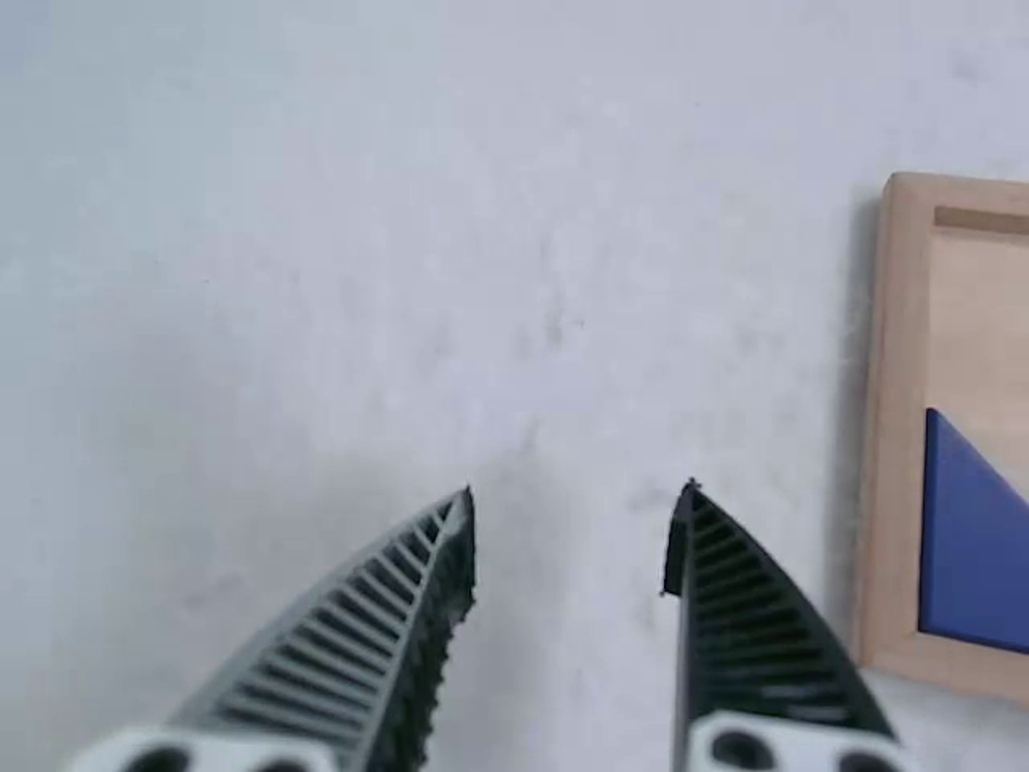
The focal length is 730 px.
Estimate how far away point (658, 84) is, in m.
0.193
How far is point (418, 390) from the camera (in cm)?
17.0
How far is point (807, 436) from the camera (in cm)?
15.6
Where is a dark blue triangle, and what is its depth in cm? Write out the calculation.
Pixel: (973, 539)
Endpoints: (973, 446), (973, 642)
Size in pixels = 642 - 446 = 196 px
True size ≈ 3.8 cm
Depth = focal length × true size / size in pixels = 730 × 3.8 / 196 = 14.2 cm
